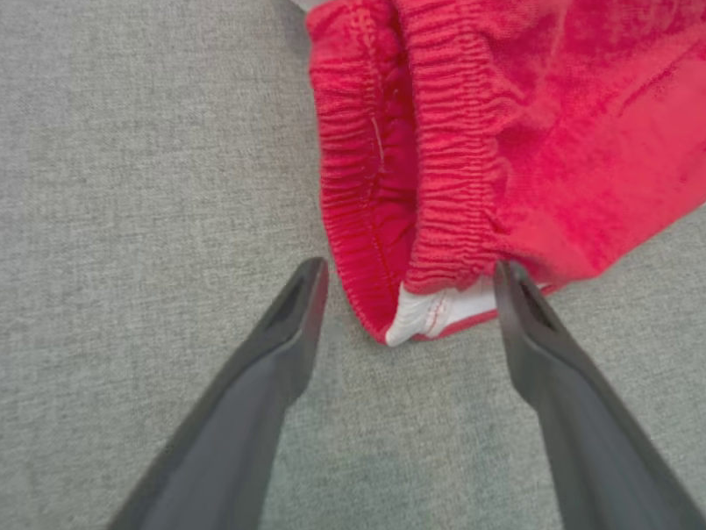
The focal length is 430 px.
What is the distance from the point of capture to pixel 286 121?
0.158 m

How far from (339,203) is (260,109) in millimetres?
59

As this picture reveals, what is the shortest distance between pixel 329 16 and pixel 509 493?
0.145 m

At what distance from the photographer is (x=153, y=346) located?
0.426ft

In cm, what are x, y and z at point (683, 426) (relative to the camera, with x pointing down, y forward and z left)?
(5.8, 14.0, -11.7)

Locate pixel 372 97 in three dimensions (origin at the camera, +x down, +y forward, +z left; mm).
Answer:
(-43, 108, -5)

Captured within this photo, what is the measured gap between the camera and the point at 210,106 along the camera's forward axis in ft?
0.515

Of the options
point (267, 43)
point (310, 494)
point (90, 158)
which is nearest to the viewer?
point (310, 494)

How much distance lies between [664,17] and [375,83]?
0.442ft

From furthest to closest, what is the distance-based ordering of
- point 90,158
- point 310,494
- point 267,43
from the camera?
1. point 267,43
2. point 90,158
3. point 310,494

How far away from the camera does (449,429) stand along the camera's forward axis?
5.17 inches

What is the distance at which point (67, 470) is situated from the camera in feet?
0.391

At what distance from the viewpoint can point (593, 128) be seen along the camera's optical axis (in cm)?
14.8

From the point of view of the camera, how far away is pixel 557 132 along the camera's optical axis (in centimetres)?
14.5

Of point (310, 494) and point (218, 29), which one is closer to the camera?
point (310, 494)

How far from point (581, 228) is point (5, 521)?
179 mm

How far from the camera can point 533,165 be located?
138mm

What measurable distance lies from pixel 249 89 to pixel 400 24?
7.7 centimetres

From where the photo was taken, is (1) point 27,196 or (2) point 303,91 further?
(2) point 303,91

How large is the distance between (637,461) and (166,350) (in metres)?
0.119

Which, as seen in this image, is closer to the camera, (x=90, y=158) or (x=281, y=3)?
(x=90, y=158)

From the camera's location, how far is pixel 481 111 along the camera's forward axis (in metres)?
0.099

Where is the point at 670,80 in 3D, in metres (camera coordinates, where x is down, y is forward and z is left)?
(-0.080, 0.166, -0.136)
